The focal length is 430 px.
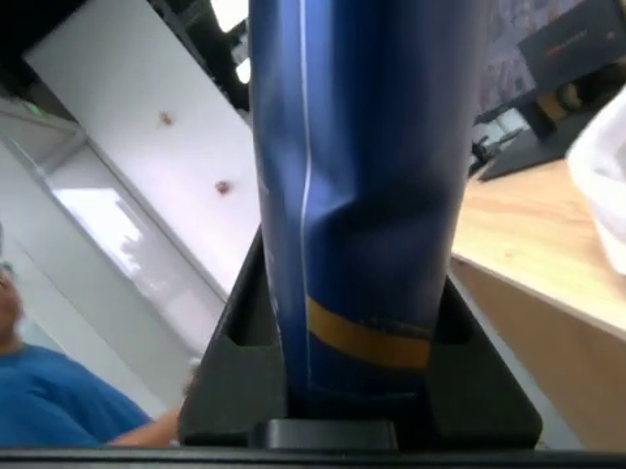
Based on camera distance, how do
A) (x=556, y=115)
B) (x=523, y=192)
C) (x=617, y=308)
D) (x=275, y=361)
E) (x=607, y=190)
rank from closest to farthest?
(x=275, y=361)
(x=617, y=308)
(x=607, y=190)
(x=523, y=192)
(x=556, y=115)

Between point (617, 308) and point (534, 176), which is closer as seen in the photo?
point (617, 308)

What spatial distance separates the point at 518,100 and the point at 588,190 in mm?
483

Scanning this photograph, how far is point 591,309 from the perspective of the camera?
41.4 centimetres

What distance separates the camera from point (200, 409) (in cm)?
6.7

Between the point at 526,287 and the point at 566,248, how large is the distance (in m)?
0.08

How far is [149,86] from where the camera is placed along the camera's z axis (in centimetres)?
286.5

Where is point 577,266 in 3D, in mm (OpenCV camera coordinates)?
(301, 37, 492)

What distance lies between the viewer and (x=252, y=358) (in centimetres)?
7.6

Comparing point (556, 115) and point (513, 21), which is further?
point (556, 115)

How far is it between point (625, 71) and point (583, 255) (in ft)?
1.82

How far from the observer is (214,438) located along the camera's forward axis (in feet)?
0.21

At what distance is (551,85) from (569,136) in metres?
0.10

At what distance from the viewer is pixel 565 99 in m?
0.92

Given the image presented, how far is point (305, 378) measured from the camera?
68 mm

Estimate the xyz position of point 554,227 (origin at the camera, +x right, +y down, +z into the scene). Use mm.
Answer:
(336, -10, 598)

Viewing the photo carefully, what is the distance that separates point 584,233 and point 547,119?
0.45 meters

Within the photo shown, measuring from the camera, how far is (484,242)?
2.355ft

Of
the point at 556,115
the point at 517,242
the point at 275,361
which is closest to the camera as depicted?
the point at 275,361

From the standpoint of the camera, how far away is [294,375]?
7.0 cm

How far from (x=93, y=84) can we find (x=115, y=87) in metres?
0.15

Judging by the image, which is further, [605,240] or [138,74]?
[138,74]

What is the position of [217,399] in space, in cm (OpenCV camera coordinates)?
(-1.6, 2.7, 6.8)
